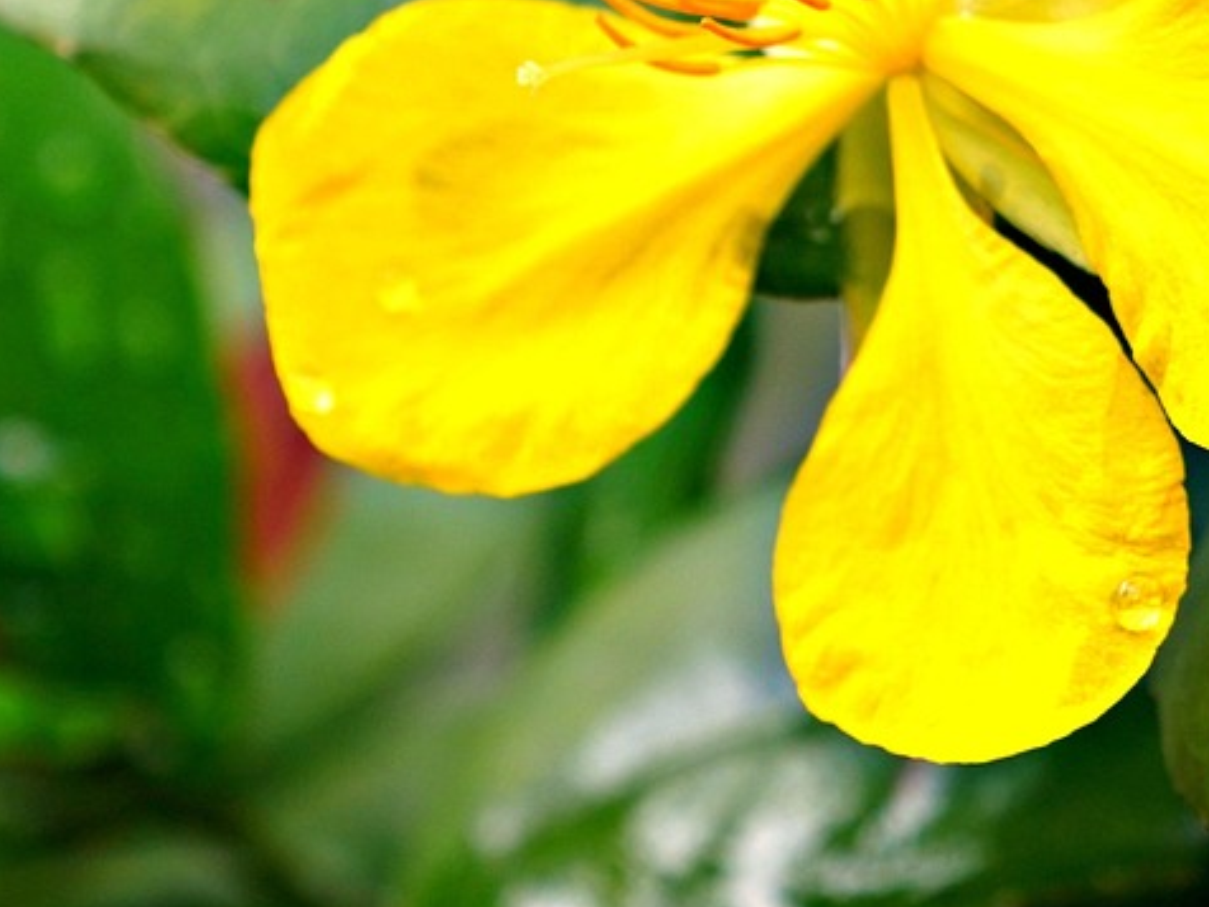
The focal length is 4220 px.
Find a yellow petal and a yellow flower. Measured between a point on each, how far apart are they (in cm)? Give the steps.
Yellow petal: pixel (979, 501), depth ≈ 11.6 cm
Yellow flower: pixel (897, 41), depth ≈ 12.2 cm
Offset across the image ≈ 1.3 cm
Depth offset = 12.2 − 11.6 = 0.6 cm
Total distance = √(offset across the image² + depth offset²) = √(1.3² + 0.6²) = 1.4 cm
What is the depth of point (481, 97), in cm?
12.1
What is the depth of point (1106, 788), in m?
0.131
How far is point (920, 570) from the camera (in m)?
0.116
